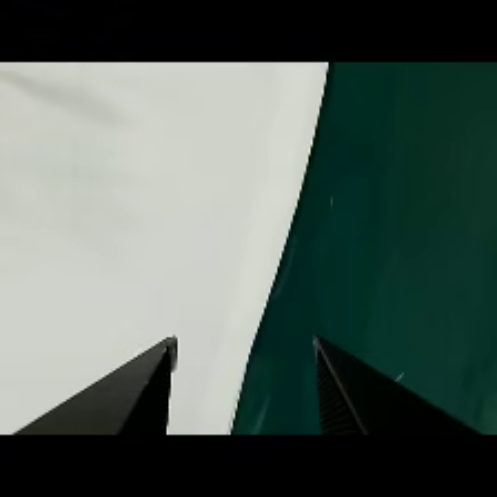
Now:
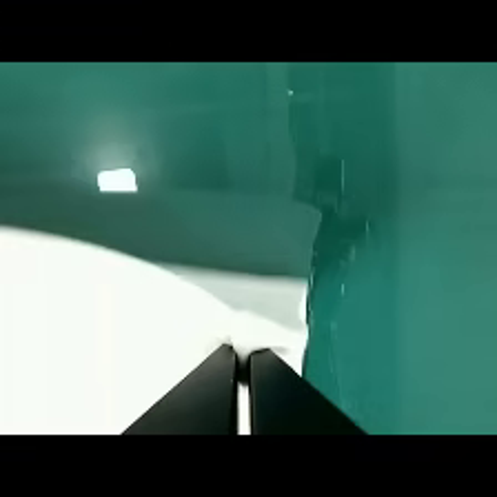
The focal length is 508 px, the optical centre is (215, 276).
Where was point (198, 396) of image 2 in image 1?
on the gripper
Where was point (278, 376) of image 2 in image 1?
on the gripper
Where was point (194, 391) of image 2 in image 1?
on the gripper
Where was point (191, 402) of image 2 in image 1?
on the gripper
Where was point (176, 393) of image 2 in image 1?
on the gripper
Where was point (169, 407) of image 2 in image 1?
on the gripper
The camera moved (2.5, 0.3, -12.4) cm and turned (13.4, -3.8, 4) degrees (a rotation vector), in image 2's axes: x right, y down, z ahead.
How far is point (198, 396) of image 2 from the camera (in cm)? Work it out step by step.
In image 1: it moves with the camera, so can't triangulate
Depth by eye: about 12.2 cm
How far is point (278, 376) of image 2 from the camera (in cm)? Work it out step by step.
In image 1: it moves with the camera, so can't triangulate
Depth by eye: about 13.6 cm
